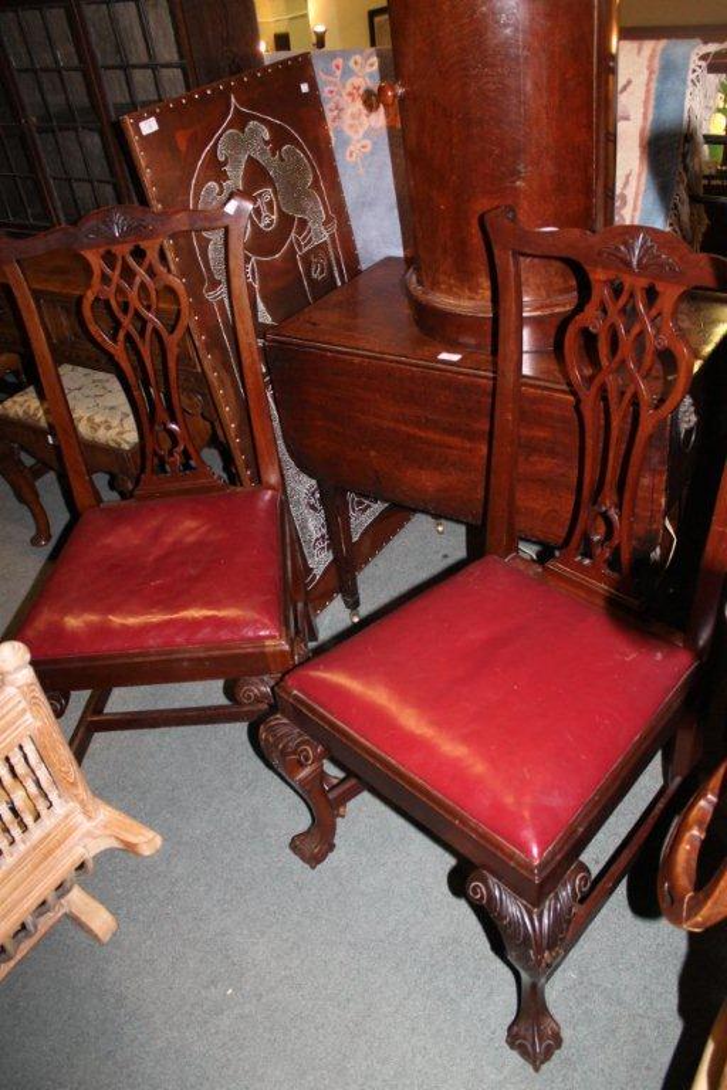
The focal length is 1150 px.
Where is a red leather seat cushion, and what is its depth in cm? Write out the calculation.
Pixel: (497, 696)
Edge pixels: (287, 676), (653, 713)
Size in pixels = √((653 - 287)² + (713 - 676)²) = 368 px
True size ≈ 50.0 cm
Distance from the camera = focal length × true size / size in pixels = 1150 × 50.0 / 368 = 156.2 cm
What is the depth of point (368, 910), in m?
1.87
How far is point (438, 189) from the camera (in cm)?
179.5
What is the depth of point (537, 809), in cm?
143.0
